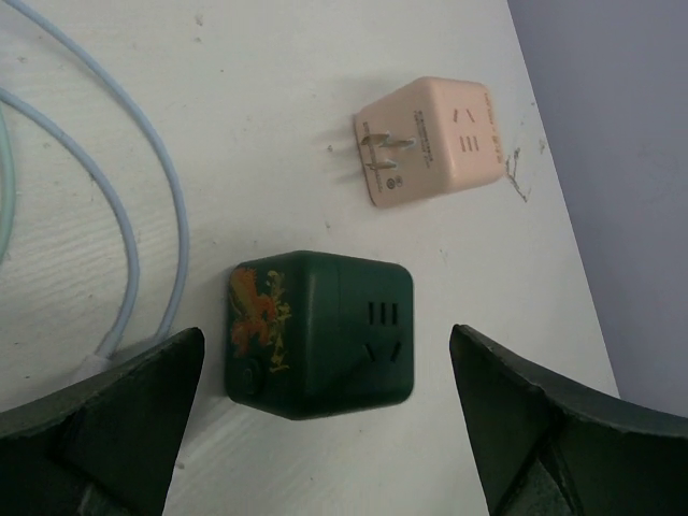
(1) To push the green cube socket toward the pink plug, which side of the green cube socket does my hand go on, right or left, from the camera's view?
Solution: left
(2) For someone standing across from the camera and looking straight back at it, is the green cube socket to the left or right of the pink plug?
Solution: right
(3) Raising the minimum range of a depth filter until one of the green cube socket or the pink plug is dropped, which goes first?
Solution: the green cube socket
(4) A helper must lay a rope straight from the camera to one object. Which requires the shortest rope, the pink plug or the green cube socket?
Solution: the green cube socket
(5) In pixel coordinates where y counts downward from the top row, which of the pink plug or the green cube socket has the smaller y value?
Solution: the pink plug
